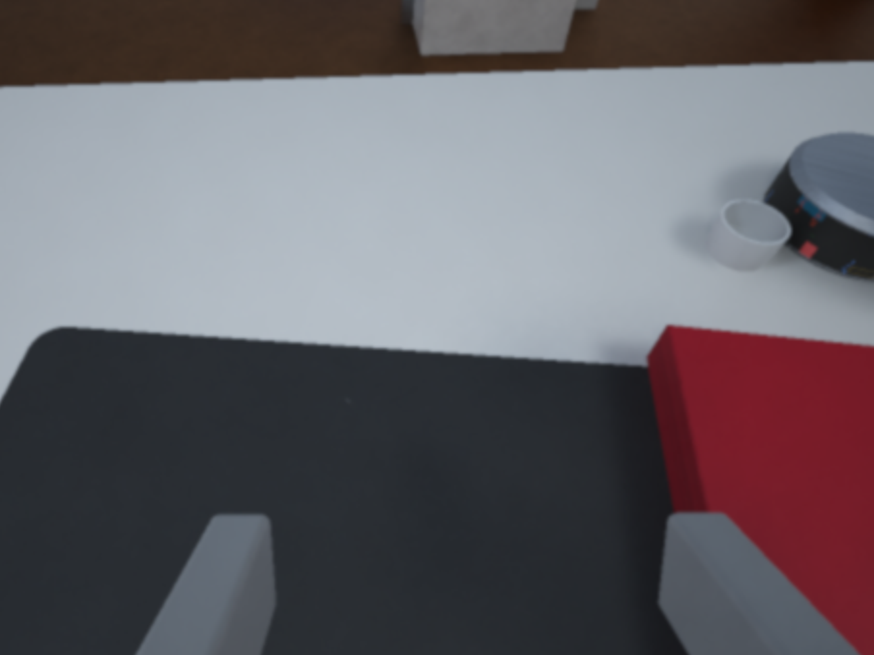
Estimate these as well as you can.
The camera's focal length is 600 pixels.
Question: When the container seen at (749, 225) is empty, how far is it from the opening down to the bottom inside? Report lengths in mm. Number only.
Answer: 16

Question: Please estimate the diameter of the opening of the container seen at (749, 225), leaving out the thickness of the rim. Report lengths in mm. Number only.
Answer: 30

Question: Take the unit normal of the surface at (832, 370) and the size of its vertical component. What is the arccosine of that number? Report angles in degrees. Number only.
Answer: 0

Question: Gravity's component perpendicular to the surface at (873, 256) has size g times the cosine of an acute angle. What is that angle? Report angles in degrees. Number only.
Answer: 90

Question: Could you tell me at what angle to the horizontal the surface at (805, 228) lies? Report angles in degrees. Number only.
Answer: 90

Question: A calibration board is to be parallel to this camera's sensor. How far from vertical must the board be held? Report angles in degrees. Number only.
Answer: 52

